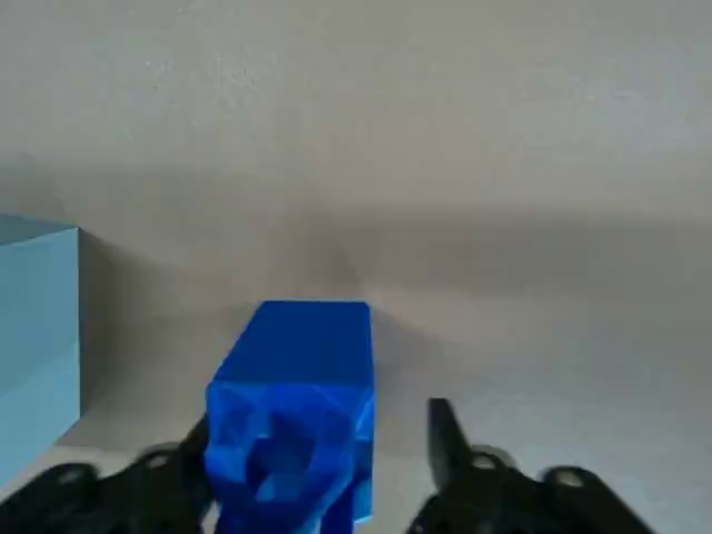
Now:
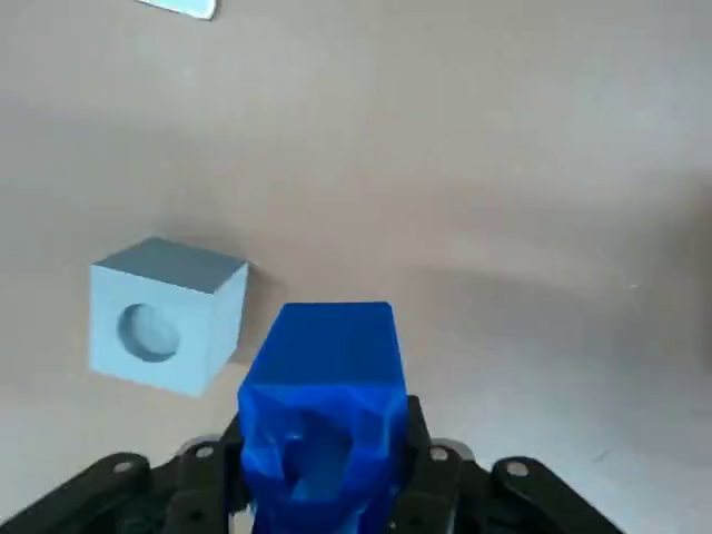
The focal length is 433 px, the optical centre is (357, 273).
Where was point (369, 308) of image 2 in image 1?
moved
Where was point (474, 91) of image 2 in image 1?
out of view
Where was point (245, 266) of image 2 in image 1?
[59, 237]
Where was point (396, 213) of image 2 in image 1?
[390, 83]
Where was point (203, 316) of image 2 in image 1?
out of view
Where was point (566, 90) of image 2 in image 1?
out of view
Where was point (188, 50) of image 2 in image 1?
out of view
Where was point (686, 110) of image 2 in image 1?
out of view
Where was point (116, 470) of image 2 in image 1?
on the gripper
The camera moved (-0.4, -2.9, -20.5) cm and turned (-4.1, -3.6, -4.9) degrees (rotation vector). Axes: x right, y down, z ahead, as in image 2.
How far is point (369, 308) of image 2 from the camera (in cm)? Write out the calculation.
In image 1: it moved, so can't triangulate
Depth by eye ≈ 17.3 cm
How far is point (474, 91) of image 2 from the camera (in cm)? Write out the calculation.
In image 1: out of view, so can't triangulate
Depth by eye ≈ 31.9 cm
